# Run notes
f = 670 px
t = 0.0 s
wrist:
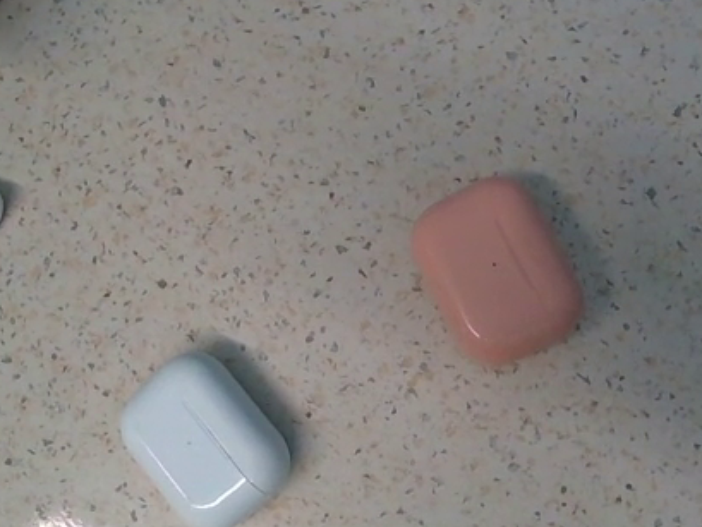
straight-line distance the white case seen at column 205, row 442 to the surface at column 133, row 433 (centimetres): 2.8
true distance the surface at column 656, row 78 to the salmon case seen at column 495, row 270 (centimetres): 9.5
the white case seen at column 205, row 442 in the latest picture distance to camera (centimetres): 22.1
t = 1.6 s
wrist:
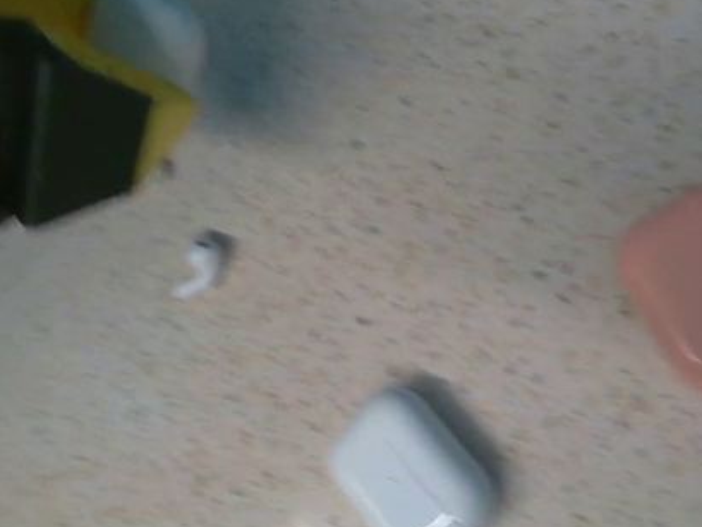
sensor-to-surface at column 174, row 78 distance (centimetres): 24.7
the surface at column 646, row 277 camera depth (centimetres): 19.6
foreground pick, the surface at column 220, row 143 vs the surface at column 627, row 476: surface at column 627, row 476
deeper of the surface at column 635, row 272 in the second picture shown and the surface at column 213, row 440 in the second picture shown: surface at column 213, row 440 in the second picture shown
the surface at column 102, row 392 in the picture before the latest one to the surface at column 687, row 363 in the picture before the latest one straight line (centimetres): 21.1
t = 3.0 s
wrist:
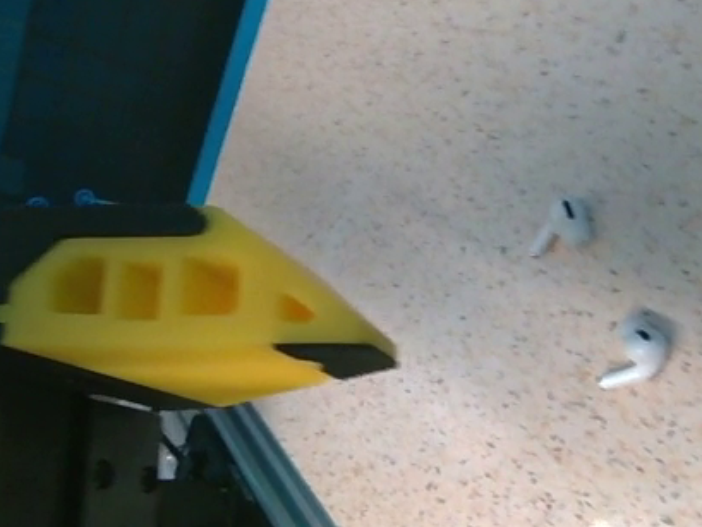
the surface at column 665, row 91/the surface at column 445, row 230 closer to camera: surface at column 665, row 91
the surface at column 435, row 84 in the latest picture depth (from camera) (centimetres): 39.2
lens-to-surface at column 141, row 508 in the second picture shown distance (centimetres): 30.0
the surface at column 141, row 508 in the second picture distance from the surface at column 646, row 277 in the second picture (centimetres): 23.6
